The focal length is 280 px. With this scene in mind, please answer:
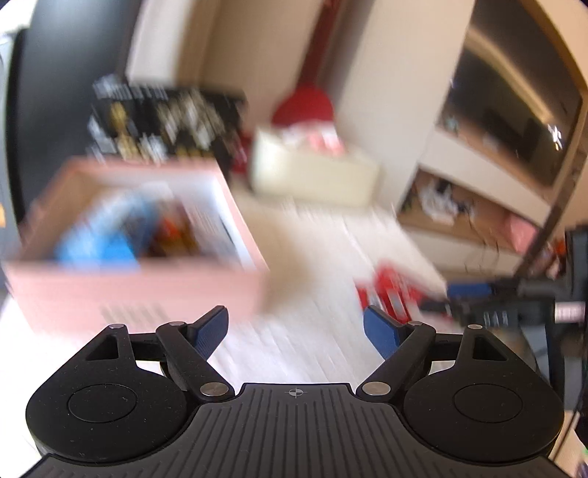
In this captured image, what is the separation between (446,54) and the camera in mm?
806

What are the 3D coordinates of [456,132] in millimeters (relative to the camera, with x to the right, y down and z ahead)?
(823, -565, 1142)

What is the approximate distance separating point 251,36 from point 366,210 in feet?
1.94

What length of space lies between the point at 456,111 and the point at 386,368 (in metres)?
1.51

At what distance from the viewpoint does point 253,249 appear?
0.21m

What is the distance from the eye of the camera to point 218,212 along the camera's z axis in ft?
1.06

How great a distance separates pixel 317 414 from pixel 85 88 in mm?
600

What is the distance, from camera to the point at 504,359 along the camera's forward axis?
63 millimetres

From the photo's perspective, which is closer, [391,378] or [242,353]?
[391,378]

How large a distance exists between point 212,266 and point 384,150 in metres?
1.04

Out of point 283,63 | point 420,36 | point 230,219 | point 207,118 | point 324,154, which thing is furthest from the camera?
point 420,36

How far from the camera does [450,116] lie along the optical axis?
3.682 ft

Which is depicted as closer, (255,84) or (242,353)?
(242,353)

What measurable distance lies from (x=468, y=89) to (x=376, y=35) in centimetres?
68.5

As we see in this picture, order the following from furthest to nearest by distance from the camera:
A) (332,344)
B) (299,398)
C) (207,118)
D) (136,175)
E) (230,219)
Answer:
(207,118), (136,175), (230,219), (332,344), (299,398)

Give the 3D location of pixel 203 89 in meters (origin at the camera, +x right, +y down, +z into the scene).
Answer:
(-0.127, -0.215, 0.327)

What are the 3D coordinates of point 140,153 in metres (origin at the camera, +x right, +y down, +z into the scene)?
(-0.222, -0.129, 0.337)

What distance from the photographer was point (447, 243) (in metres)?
1.45

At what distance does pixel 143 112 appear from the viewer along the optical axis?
314mm

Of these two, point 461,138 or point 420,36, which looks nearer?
point 420,36

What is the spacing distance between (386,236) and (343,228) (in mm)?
83

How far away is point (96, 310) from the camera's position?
147mm

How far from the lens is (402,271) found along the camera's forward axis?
369mm
